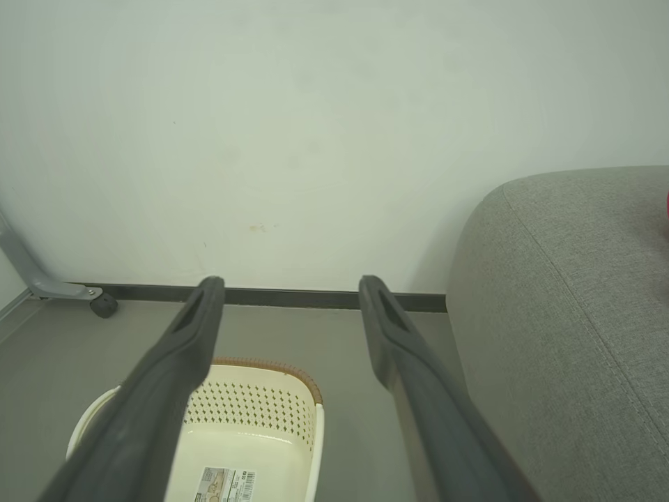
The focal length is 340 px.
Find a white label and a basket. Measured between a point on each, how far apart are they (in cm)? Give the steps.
White label: pixel (225, 483), depth ≈ 51.3 cm
Basket: pixel (250, 441), depth ≈ 56.0 cm
Difference in the image plane ≈ 5.3 cm
Depth difference = 56.0 - 51.3 = 4.7 cm
Distance = √(difference in the image plane² + depth difference²) = √(5.3² + 4.7²) = 7.1 cm
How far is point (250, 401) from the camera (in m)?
0.542
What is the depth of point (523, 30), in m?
0.428
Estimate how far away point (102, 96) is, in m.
0.596
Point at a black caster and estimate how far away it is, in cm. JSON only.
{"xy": [104, 305], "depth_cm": 84.3}
